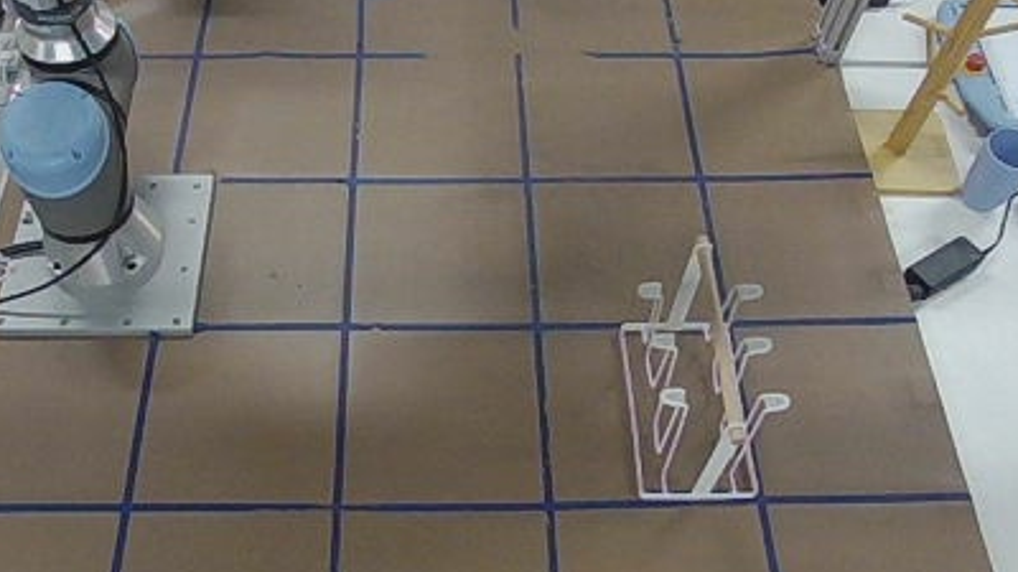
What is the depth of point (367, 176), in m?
1.300
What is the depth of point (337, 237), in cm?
125.3
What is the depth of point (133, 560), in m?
1.033
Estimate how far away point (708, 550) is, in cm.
103.2
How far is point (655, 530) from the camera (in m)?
1.044
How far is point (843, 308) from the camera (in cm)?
118.4
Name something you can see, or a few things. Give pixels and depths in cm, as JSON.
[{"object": "blue cup on desk", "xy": [1009, 156], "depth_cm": 130.5}, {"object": "wooden mug tree stand", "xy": [914, 156], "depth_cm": 139.4}, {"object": "white wire cup rack", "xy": [693, 420], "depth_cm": 111.1}, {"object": "black power adapter", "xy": [963, 255], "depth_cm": 129.8}]
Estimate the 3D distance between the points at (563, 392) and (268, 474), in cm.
36.2
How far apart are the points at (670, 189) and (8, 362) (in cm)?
88.9
